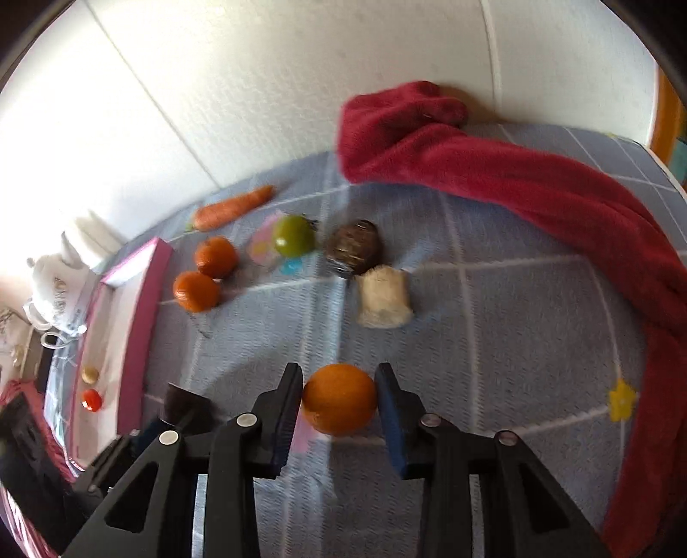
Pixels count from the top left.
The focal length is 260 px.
Q1. For the red towel at (402, 134) to reach the green fruit at (292, 235), which vertical direction in the image does it need to move?
A1. down

Q2. Toward which side of the frame must the green fruit at (292, 235) be moved to get to the red towel at (402, 134)? Say left or right.
A2. right

Q3. Where the green fruit at (292, 235) currently is, that's where the carrot at (213, 216) should go; what's the move in the camera's left/right, up/down and forward/back directions?
A3. 10.4 centimeters right / 4.5 centimeters down / 6.9 centimeters back

Q4. Destination is the carrot. Moving the red towel at (402, 134) there: closer to the camera or farther from the camera?
A4. farther

